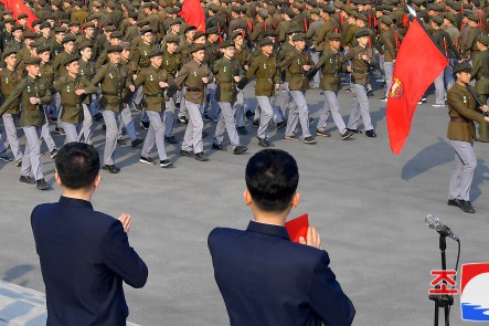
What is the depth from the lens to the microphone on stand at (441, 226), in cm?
621.1
